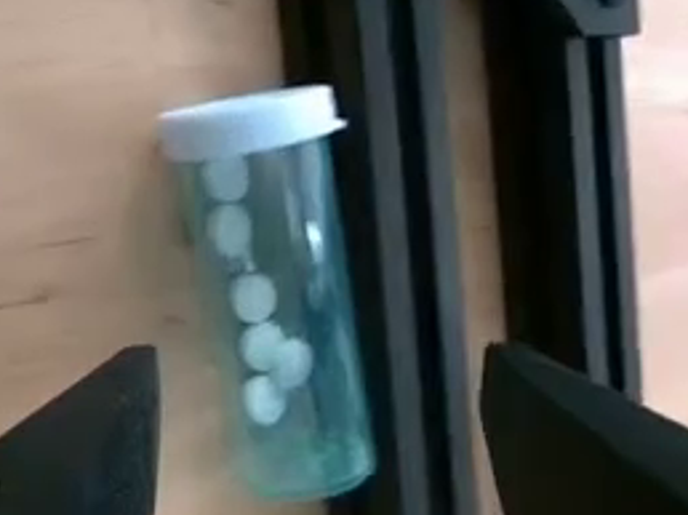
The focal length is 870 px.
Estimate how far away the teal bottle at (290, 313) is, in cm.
13.5
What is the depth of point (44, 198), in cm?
12.8
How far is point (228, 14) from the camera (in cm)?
14.6
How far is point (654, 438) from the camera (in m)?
0.077
